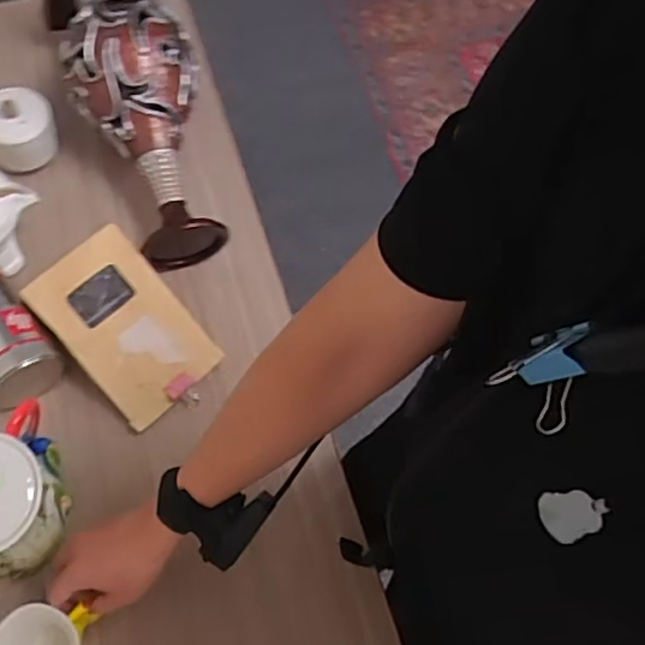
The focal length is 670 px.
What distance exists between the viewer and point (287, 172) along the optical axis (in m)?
1.669

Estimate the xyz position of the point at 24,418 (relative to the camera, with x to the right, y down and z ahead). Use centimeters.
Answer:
(-26.4, 8.5, 57.1)

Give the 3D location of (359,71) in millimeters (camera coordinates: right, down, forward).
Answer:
(90, -639, 1809)

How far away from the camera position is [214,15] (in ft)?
5.665

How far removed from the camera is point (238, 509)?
0.535 m

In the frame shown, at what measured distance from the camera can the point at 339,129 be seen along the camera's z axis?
5.713ft

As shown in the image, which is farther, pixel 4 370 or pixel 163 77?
pixel 163 77

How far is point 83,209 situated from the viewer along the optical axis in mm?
843

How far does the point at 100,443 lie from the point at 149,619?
18.9 centimetres

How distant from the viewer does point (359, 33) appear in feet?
6.109

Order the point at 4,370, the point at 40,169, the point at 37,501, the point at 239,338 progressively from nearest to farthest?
the point at 37,501, the point at 4,370, the point at 40,169, the point at 239,338

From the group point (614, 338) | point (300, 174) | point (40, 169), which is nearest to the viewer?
point (614, 338)

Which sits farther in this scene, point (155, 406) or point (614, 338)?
point (155, 406)

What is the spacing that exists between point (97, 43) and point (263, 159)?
925mm

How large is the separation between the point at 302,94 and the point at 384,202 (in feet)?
1.139

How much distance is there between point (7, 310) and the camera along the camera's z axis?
683mm

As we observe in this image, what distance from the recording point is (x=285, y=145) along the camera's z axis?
1682 mm

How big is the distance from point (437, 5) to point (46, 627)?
5.885 feet

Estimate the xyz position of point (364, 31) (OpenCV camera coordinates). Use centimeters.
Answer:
(10.5, -76.1, 186.9)

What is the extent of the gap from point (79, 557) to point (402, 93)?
1.532 metres

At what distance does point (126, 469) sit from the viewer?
69.5 cm

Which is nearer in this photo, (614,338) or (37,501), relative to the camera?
(614,338)

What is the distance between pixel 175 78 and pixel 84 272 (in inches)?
9.67
